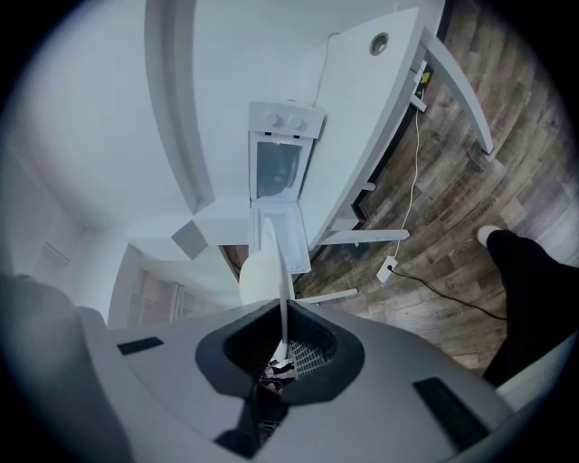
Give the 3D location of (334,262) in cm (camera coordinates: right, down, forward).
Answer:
(58.0, 40.6, 171.0)

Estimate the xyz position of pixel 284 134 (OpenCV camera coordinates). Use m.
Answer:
(-0.018, -0.342, 0.420)

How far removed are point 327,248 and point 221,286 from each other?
227.0cm

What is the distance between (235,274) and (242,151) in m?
1.947

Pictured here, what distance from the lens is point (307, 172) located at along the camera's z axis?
22.83 inches

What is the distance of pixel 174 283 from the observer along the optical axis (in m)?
2.298

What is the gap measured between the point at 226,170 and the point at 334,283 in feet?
5.663

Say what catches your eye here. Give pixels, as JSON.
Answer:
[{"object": "plate", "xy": [267, 263]}]

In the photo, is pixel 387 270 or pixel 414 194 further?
pixel 387 270

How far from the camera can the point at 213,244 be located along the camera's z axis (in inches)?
47.43

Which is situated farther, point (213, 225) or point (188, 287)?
point (188, 287)

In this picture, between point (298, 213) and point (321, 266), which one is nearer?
point (298, 213)

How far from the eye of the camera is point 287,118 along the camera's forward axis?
1.163 ft

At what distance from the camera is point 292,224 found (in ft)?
2.075

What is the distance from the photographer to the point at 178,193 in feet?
2.323

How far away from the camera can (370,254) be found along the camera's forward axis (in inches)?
44.11

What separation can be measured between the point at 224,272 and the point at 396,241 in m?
2.164

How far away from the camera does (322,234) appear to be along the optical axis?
1.720 feet
